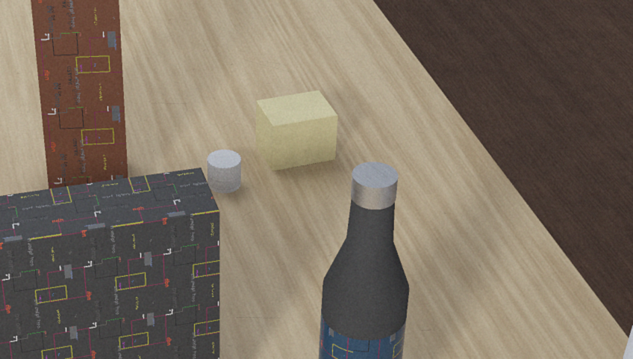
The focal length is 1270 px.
At what distance from the camera does the bottle seen at (366, 276) appear, in m?
Answer:
0.85 meters
At what distance from the camera does the box seen at (295, 130) appear, in m?
Answer:
1.22 meters
At what distance from the camera does the cap seen at (224, 171) appear, in m?
Answer:
1.19 meters
At what distance from the camera does the point at (122, 55) appear, in m?
Answer:
1.41 meters
At what distance from the camera does the point at (389, 341) appear, in m?
Answer:
0.87 meters
